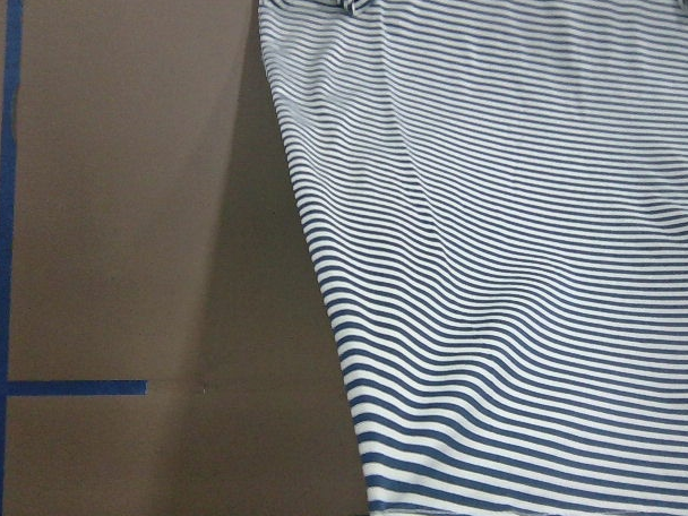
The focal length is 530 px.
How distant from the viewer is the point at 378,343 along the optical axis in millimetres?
240

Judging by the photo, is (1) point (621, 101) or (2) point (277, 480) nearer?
(2) point (277, 480)

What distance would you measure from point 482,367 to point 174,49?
0.27 metres

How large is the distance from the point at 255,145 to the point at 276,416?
6.96 inches

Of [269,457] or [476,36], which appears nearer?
[269,457]

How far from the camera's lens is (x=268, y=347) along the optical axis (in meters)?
0.34

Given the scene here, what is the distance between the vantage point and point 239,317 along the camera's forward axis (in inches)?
13.27

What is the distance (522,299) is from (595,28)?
0.741 feet

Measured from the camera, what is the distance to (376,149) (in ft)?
1.12

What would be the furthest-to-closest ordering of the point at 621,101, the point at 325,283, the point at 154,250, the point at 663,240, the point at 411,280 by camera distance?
the point at 621,101 > the point at 663,240 > the point at 154,250 > the point at 411,280 > the point at 325,283

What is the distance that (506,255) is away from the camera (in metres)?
0.34

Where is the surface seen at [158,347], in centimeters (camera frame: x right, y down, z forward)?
(-11.6, 5.6, 32.8)

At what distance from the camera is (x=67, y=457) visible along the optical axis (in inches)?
12.45

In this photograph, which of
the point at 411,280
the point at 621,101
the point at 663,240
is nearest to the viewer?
the point at 411,280

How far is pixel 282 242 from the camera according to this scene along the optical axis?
1.125ft

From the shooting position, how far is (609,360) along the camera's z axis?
308 mm

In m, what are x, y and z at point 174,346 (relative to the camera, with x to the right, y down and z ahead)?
(-0.106, 0.056, 0.330)

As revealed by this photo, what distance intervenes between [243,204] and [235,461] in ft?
0.54

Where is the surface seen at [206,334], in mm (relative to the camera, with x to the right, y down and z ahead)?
(-87, 49, 333)

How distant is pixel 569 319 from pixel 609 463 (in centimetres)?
8.9

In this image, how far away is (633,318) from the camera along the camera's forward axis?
33.0 centimetres

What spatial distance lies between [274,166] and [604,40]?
10.44 inches

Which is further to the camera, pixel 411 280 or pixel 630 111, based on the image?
pixel 630 111
